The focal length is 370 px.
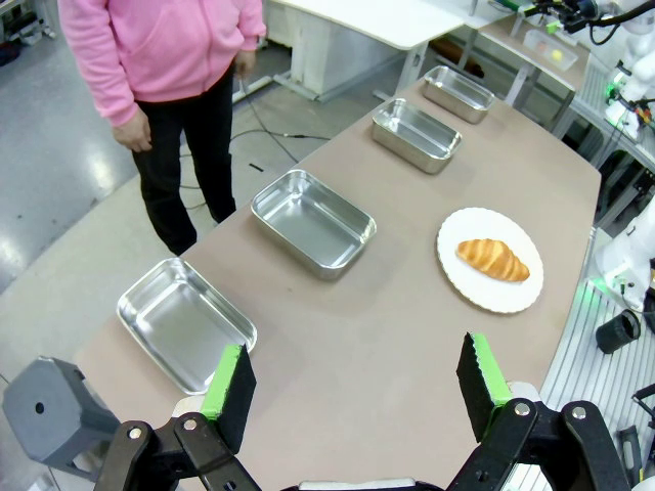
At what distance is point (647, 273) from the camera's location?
2.459 feet

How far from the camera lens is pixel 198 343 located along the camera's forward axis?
0.503 m

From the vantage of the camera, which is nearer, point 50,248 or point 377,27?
point 377,27

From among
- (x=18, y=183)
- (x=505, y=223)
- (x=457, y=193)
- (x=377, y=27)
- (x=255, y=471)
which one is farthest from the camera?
(x=18, y=183)

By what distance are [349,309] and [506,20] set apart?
6.346 feet

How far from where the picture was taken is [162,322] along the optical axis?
20.01 inches

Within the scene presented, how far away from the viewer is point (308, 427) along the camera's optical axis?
461mm

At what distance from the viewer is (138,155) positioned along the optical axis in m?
0.976

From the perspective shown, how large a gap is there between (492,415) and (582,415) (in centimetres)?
2.8

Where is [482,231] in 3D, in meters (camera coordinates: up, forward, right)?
(0.037, 0.674, 0.299)

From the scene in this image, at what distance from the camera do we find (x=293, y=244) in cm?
55.2

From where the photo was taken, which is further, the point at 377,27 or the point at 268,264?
the point at 377,27

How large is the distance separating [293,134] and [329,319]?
170.3 centimetres

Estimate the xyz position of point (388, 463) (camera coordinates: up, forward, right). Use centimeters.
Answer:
(-29.1, 44.5, 8.3)

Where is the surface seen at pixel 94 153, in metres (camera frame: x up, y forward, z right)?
(0.564, 1.811, -1.352)

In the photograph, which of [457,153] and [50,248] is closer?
[457,153]

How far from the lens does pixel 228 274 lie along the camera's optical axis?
0.564m

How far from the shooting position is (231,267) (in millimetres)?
572

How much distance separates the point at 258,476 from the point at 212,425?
1.321 ft

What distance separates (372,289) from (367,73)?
2294 mm

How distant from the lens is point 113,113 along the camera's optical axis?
0.668m

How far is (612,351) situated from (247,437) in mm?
866

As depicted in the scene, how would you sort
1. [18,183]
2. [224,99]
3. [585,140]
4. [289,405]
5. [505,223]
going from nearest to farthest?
1. [289,405]
2. [505,223]
3. [224,99]
4. [18,183]
5. [585,140]
